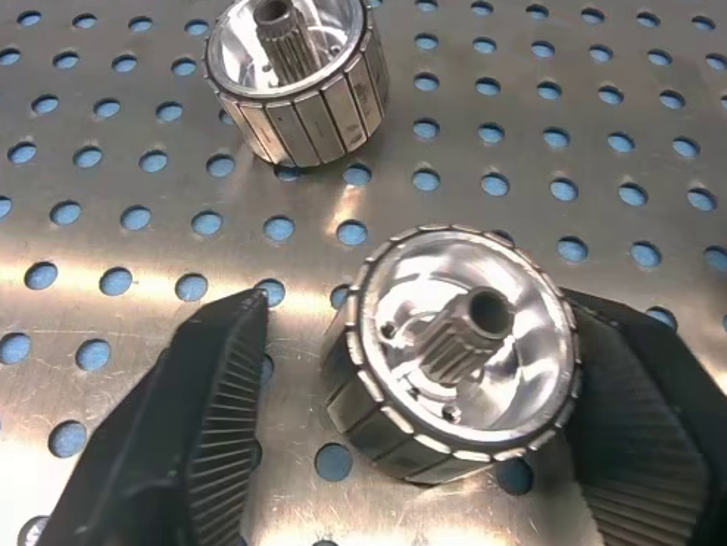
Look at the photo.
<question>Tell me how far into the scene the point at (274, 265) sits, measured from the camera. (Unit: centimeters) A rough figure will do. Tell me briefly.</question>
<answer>Roughly 12 cm.</answer>
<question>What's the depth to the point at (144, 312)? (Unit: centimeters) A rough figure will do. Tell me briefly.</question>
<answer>Close to 11 cm.</answer>
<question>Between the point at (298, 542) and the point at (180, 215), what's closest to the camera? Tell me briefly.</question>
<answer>It looks like the point at (298, 542) is nearer.</answer>
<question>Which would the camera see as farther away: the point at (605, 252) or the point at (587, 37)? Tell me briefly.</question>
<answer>the point at (587, 37)</answer>
